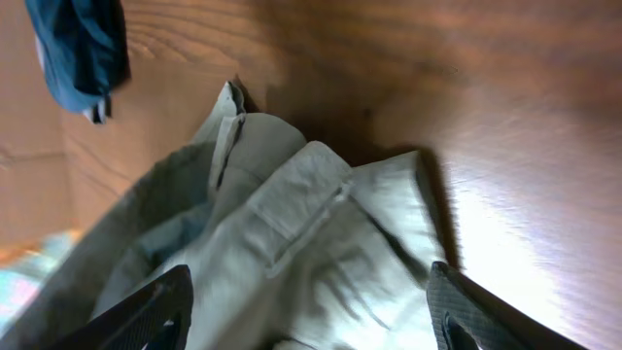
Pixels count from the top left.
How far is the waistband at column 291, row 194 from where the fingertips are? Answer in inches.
About 3.0 in
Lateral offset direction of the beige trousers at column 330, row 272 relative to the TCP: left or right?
Right
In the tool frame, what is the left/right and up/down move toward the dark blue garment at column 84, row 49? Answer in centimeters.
Left by 27.7 cm, up by 5.1 cm
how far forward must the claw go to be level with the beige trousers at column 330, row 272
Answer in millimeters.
About 85 mm
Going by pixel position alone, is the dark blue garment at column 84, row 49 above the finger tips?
Yes
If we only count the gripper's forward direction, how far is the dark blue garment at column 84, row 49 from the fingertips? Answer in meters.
About 0.338 m
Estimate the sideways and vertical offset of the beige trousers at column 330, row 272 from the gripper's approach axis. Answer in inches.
Right by 0.6 in, down by 2.7 in
